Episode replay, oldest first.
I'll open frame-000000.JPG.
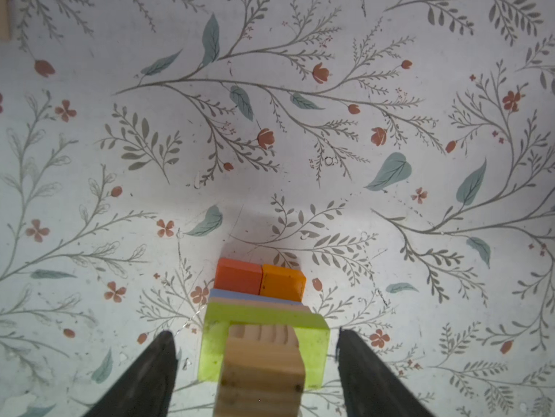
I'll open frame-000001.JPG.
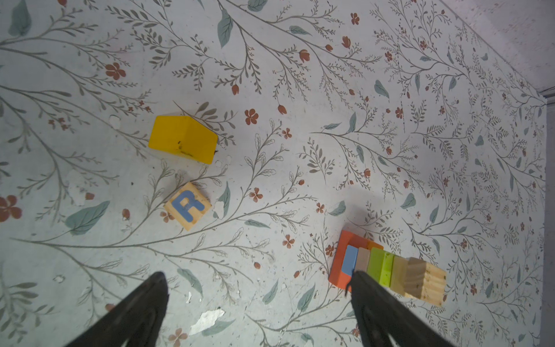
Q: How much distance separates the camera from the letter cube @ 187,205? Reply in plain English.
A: From the lens, the letter cube @ 187,205 is about 17.4 centimetres away.
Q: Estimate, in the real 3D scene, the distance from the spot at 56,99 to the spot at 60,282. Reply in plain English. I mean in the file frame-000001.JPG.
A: The distance from the spot at 56,99 to the spot at 60,282 is 13.7 centimetres.
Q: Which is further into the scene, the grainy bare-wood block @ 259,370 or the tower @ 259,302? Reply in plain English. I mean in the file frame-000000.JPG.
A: In terms of distance to the camera, between the grainy bare-wood block @ 259,370 and the tower @ 259,302 the larger belongs to the tower.
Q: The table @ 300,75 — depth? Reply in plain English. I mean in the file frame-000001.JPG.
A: Looking through the camera, the table @ 300,75 is about 23.8 centimetres away.
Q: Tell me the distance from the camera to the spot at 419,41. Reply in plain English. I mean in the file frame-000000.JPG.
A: The camera's distance to the spot at 419,41 comes out to 17.0 centimetres.
